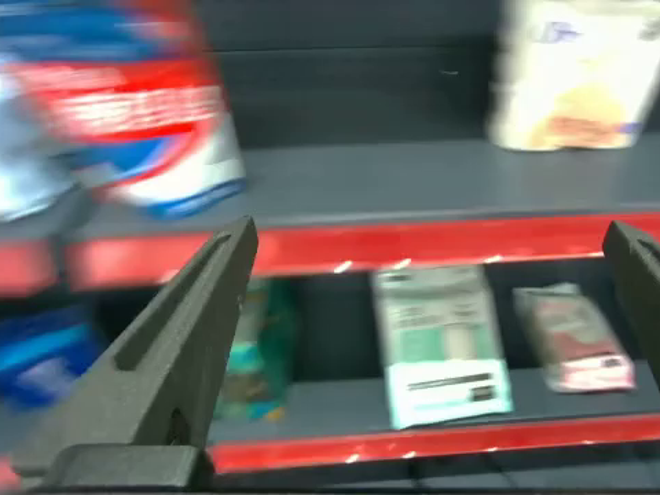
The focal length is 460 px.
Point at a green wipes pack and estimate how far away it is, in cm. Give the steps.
Location: (435, 308)
Opposite edges: (382, 351), (496, 333)
Size in the image = √((496 - 382)² + (351 - 333)²) = 115 px
True size ≈ 17.9 cm
Depth = focal length · true size / size in the image = 460 · 17.9 / 115 = 71.6 cm
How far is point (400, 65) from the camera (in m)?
0.61
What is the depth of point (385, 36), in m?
0.59
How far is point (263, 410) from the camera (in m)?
0.69
